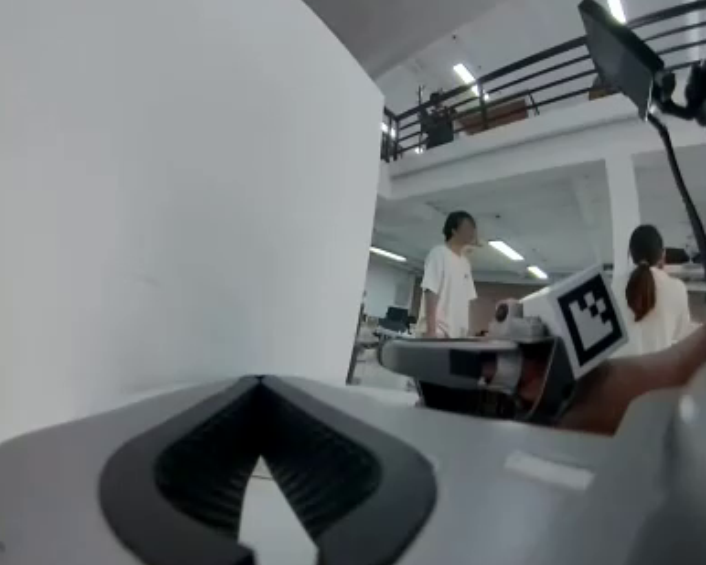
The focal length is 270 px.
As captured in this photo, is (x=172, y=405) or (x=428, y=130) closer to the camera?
(x=172, y=405)

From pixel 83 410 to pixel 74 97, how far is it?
86.1cm

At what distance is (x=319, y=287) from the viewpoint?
96.2 cm

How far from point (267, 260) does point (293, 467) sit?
777 millimetres

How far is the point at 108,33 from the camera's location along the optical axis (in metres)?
0.384

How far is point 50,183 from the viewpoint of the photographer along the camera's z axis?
1.222ft

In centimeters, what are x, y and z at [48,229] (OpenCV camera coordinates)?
(-70.6, -10.8, 38.7)

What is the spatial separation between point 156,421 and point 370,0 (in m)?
5.200

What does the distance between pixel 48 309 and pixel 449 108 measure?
3.950 m

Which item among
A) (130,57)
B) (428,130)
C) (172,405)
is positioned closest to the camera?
(172,405)

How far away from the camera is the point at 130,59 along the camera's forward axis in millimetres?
450

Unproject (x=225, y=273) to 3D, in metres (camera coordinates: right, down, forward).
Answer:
(-0.356, -0.021, 0.729)

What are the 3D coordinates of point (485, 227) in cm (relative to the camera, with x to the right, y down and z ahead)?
(214.4, -81.6, 446.4)

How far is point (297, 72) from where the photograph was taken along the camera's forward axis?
2.741ft

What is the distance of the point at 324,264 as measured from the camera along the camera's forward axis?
971 mm

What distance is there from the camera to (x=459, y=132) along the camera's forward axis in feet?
9.741

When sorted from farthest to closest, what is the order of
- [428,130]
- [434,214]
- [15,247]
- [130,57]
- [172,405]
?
[434,214]
[428,130]
[130,57]
[15,247]
[172,405]

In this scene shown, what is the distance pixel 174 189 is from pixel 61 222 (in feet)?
1.031

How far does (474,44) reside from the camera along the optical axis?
3780 mm

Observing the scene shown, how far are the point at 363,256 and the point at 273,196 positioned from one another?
437 millimetres

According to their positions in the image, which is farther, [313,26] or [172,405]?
[313,26]

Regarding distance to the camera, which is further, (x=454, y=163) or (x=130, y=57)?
(x=454, y=163)

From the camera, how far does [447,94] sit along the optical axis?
305.9 centimetres
